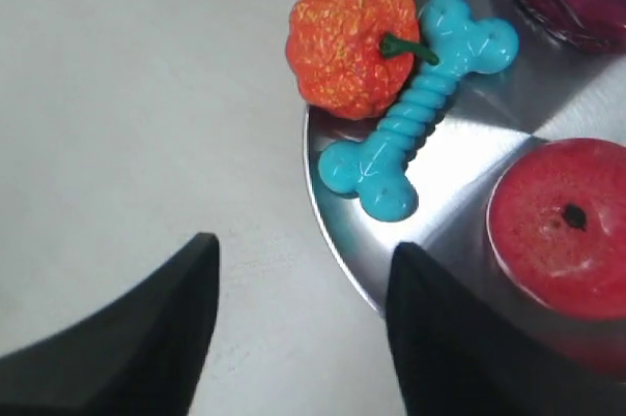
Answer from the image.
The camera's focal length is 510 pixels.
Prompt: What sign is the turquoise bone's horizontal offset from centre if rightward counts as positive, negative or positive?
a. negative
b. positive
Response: b

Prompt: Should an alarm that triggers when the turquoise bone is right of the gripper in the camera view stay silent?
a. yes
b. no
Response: b

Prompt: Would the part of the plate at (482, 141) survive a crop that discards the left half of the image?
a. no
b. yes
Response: b

